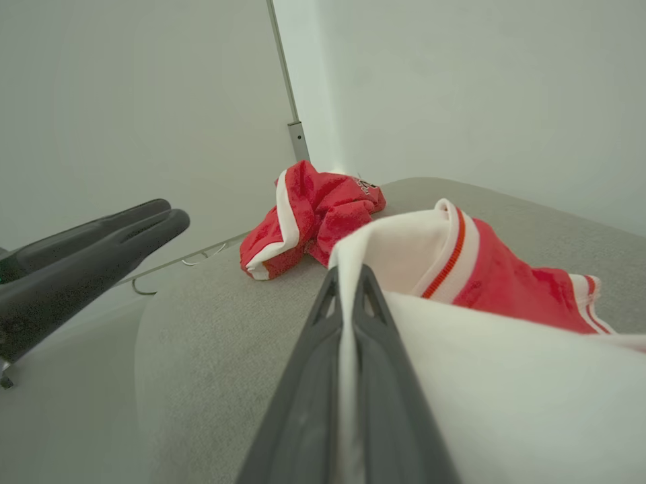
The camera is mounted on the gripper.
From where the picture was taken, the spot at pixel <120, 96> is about 86.3 cm away.
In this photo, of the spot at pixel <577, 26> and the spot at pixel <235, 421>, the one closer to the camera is the spot at pixel <235, 421>.
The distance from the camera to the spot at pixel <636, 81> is 34.5 cm.
